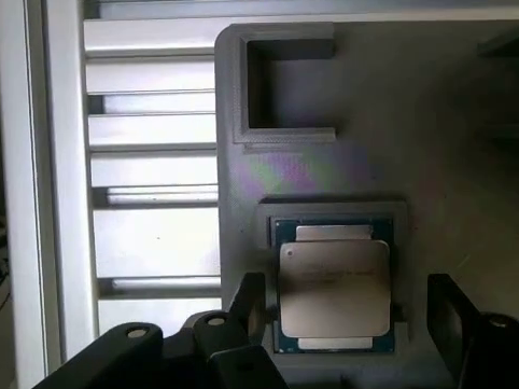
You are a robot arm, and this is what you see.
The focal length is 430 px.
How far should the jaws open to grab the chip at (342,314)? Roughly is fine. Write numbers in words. four centimetres
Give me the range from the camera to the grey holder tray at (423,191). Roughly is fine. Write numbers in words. seventeen centimetres
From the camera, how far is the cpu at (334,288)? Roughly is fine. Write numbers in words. sixteen centimetres
